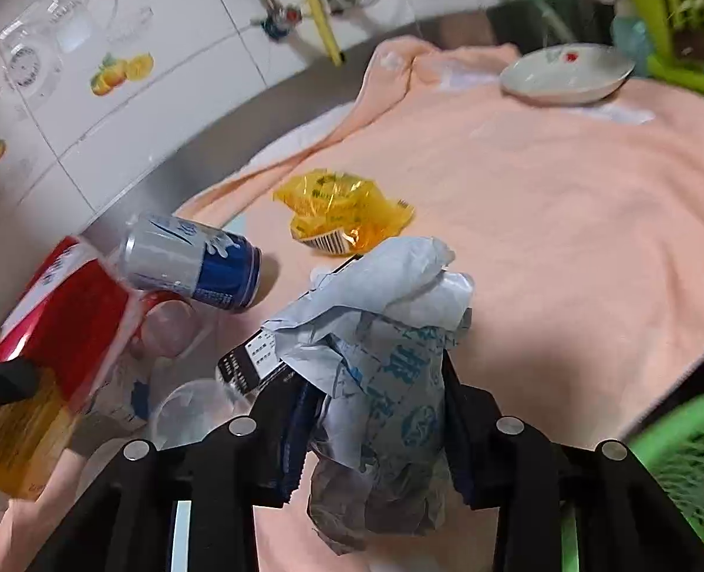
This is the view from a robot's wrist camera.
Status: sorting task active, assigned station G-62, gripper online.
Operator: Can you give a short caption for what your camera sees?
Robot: A black gripper holds a crumpled wrapper above a cluttered, cloth-covered surface beside a tiled wall.
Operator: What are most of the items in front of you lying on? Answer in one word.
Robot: Towel
Operator: Tell me how far into the scene the crumpled paper wrapper at (379,374) sits, measured from the camera. In meters, please.
Robot: 0.088
Operator: farther from camera: the point at (427,541) or the point at (248,103)?
Robot: point at (248,103)
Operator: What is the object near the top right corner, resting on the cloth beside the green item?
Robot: It is a shallow white dish with a small red decoration.
Operator: How far is the peach towel at (579,222) to the crumpled paper wrapper at (379,374) (meters)?
Robot: 0.196
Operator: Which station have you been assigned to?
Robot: I have been assigned to station G-62.
